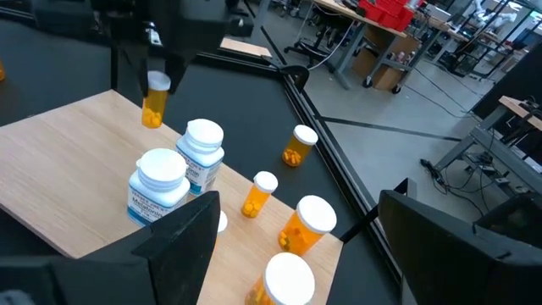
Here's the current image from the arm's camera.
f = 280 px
- estimated 3D distance, the small orange bottle located at 154,104 to the point at 41,135: 5.5 in
- Euclidean distance the point at 211,40 to the point at 480,223: 102.9 in
- the point at 303,232 vs the point at 211,40 nearer camera: the point at 211,40
- nearest pick (the point at 41,135, the point at 258,148): the point at 41,135
- the small orange bottle located at 154,104 depth (from camera): 11.7 in
- closer: the point at 480,223 or the point at 147,99: the point at 147,99
